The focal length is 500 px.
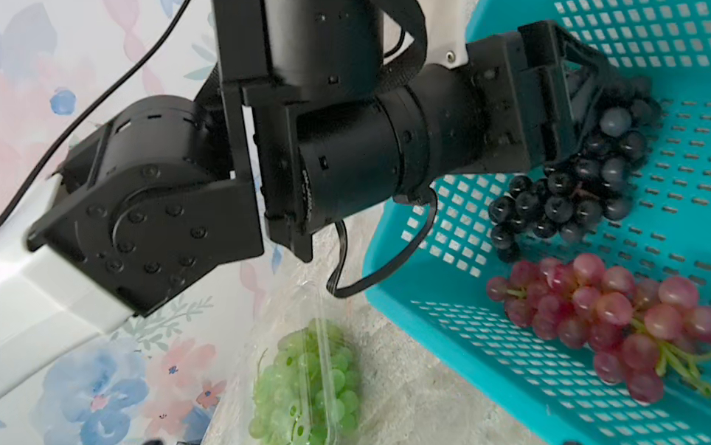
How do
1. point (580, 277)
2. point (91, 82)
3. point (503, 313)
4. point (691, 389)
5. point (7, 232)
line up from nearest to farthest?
point (7, 232), point (691, 389), point (580, 277), point (503, 313), point (91, 82)

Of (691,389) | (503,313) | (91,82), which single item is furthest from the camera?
(91,82)

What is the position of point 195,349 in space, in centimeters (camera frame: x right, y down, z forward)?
(-24.5, 18.0, 79.6)

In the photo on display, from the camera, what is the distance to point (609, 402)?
0.25m

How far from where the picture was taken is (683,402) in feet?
0.88

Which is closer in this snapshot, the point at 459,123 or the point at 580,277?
the point at 459,123

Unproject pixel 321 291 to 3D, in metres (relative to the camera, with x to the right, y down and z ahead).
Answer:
(-0.042, 0.079, 0.639)

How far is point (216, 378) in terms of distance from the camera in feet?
2.69

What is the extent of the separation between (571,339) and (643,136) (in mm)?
137

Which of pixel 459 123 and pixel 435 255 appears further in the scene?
pixel 435 255

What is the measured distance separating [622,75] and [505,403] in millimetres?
232

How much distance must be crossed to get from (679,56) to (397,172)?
22.7 centimetres

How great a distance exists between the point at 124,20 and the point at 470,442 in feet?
2.07

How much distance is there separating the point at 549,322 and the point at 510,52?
18.2 cm

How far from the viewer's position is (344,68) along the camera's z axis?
0.565 feet

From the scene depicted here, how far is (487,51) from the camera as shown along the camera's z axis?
0.23 metres

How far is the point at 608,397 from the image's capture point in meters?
0.26

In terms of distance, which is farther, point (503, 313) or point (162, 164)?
point (503, 313)

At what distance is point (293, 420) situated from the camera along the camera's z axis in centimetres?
46.2

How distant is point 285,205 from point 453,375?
0.909 ft

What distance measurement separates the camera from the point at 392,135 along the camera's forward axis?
20.7 centimetres

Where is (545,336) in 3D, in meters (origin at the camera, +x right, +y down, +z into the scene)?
(0.126, 0.069, 0.329)

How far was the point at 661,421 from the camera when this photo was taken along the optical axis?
24.3 cm
